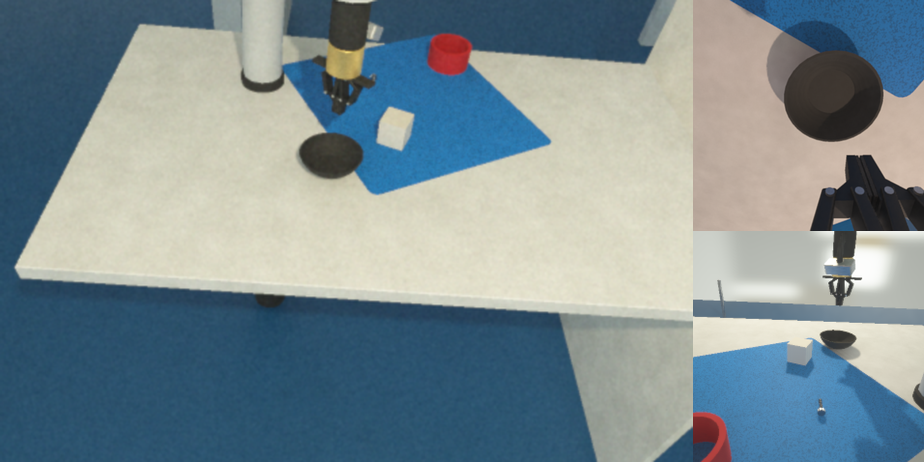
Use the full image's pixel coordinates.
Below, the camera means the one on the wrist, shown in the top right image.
Need the camera-distance difference: the spot at (761, 88) minus the spot at (873, 2). In cm, please.
5.4 centimetres
Depth of the bowl at (833, 95) from the viewer? In cm, please.
23.0 centimetres
Range to the spot at (738, 7)? In cm, please.
19.1 centimetres
So how far away from us is the spot at (705, 200) in this picture? In cm, please.
35.7 centimetres
is the spot at (830, 75) nearer to camera compared to the spot at (907, 136)
Yes or no?
Yes
